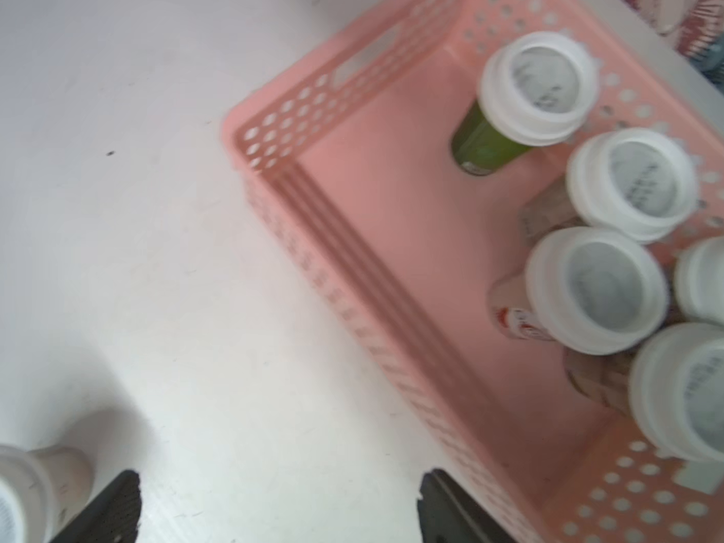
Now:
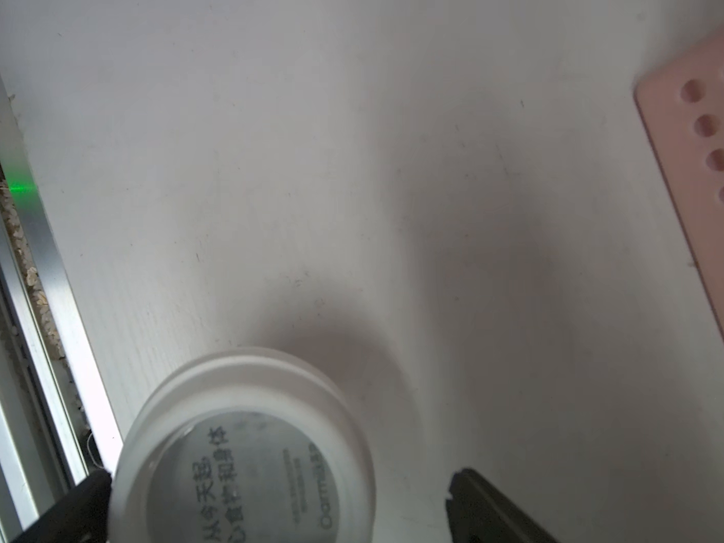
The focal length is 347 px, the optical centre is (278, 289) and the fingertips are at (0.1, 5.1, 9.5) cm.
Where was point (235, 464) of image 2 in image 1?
out of view
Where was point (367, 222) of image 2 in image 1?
[105, 334]
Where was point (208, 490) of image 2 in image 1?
out of view
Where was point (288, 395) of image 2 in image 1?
out of view
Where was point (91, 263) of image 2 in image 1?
out of view
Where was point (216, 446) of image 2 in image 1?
out of view
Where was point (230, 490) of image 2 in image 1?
out of view
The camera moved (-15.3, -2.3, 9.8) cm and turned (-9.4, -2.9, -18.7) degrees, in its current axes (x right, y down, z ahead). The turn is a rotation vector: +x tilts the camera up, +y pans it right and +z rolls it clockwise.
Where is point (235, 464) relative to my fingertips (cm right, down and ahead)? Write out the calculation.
In image 1: out of view, so can't triangulate
Depth: about 8.8 cm
Right of the camera: about -1.1 cm
Down from the camera: about 4.2 cm
From the fingertips = (right, down, depth) - fingertips = (-1.1, 4.2, 8.8) - (0.1, 5.1, 9.5) = (-1.2, -0.9, -0.7) cm
Between the fingers? maybe
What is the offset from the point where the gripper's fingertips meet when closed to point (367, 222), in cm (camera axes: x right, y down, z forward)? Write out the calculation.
In image 1: (105, 334)
Lens distortion: small
Without the rotation = (105, 334) rotated by (9.4, 2.9, 18.7) degrees = (129, 224)
Disparity in x = 129 - 367 = -238 px
Pixels from centre = 129 - 278 = -149 px
Depth = (focal length * move right - pixels from centre * move ahead) / disparity = (347 * (-15.3) - (-149) * 9.8) / (-238) = (-5309.1 - (-1460.2)) / (-238) = -3848.9 / (-238) = 16.2 cm
Right of the camera: about 4.2 cm
Down from the camera: about -2.9 cm
From the fingertips = (right, down, depth) - fingertips = (4.2, -2.9, 16.2) - (0.1, 5.1, 9.5) = (4.1, -8.0, 6.7) cm
Between the fingers? no
